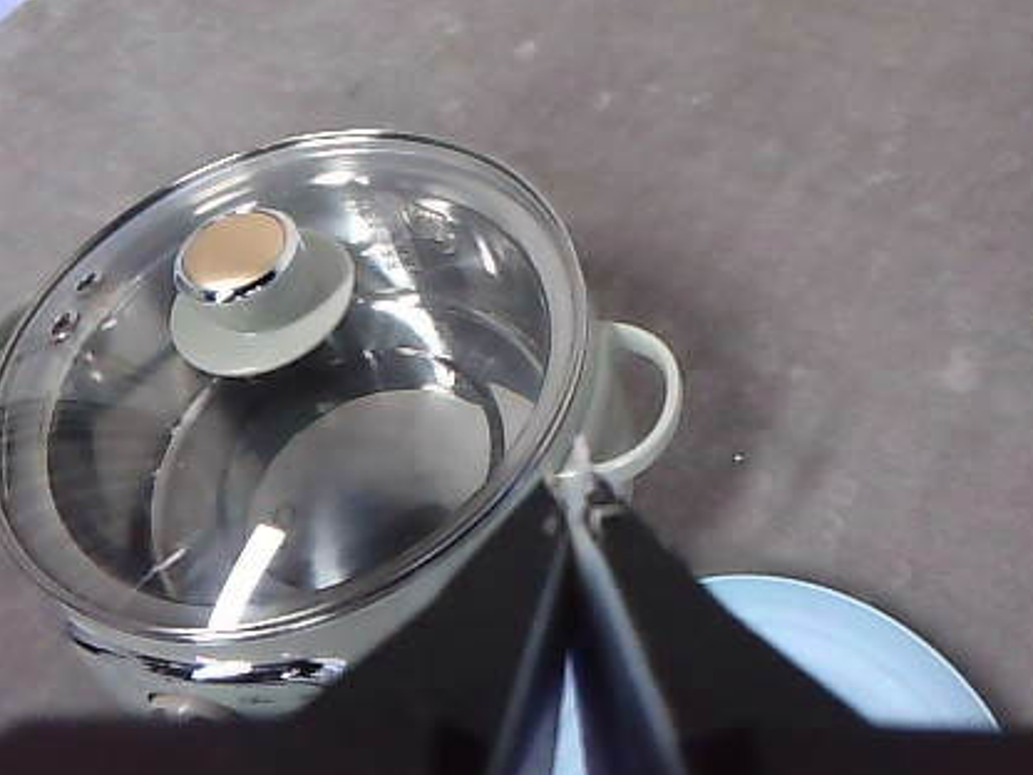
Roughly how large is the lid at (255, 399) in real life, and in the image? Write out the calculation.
True size ~ 23.7 cm
Edge pixels: (21, 556), (548, 205)
Apparent size = sqrt((548 - 21)**2 + (556 - 205)**2) = 633 px
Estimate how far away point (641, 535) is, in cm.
11.3
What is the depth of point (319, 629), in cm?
38.3
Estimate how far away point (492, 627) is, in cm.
9.2
